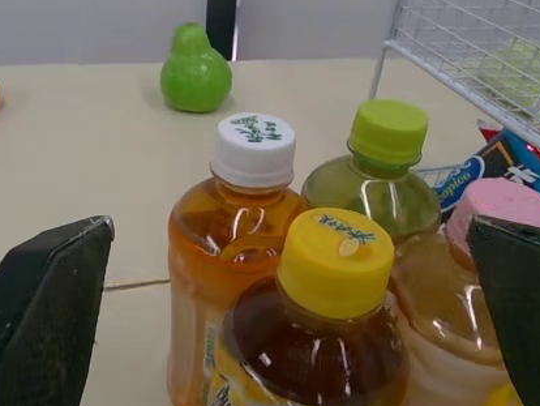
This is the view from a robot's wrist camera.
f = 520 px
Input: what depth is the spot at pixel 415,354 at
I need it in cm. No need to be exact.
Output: About 18 cm
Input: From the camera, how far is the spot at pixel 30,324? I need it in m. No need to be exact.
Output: About 0.06 m
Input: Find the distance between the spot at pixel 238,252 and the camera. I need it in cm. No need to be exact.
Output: About 19 cm
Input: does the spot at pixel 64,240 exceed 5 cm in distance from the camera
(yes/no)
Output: Yes
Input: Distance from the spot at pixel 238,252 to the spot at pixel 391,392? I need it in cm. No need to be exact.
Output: About 7 cm
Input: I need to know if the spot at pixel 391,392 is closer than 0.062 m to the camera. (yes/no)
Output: No
